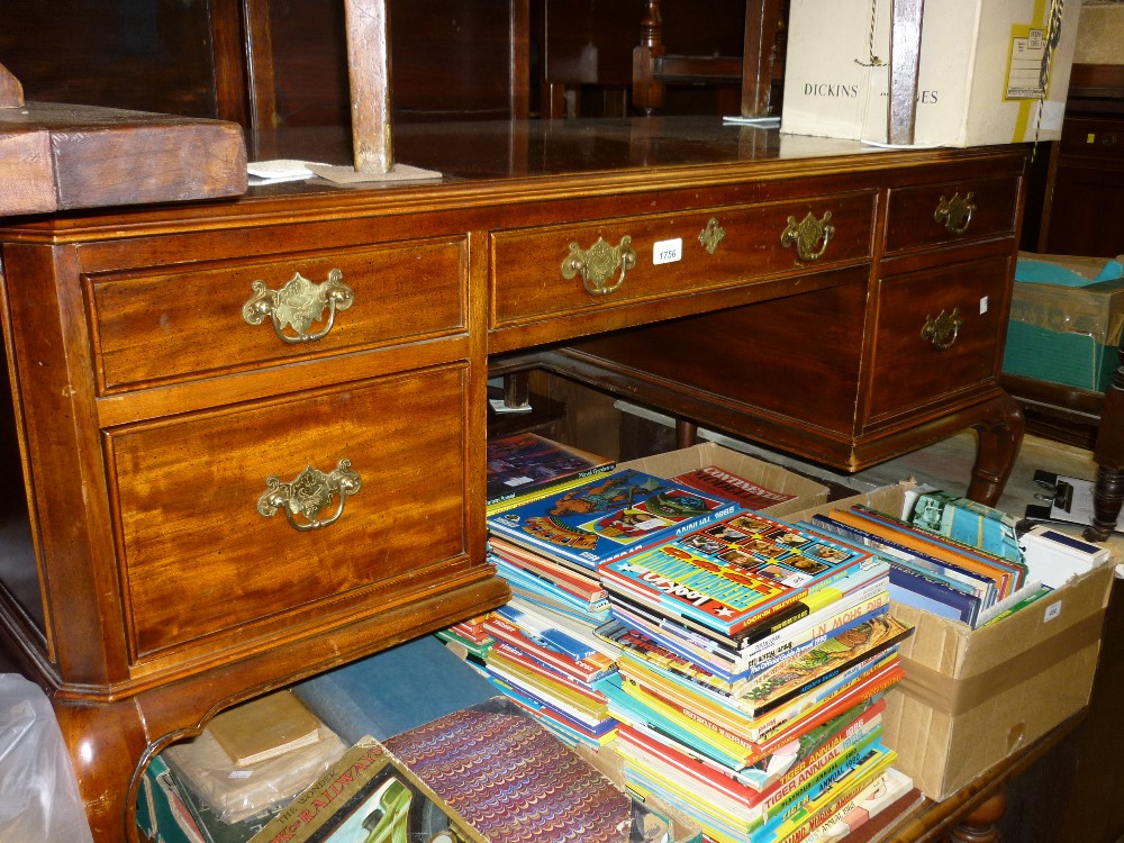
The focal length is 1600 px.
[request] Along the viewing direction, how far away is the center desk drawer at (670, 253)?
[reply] The depth is 186.7 cm.
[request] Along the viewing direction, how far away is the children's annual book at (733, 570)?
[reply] The depth is 194.7 cm.
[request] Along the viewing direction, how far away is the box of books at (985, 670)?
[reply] The depth is 197.8 cm.
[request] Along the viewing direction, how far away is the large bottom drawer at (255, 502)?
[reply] The depth is 158.2 cm.
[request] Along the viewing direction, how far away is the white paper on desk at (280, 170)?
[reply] The depth is 164.8 cm.
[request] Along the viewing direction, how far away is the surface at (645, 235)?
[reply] The depth is 183.2 cm.
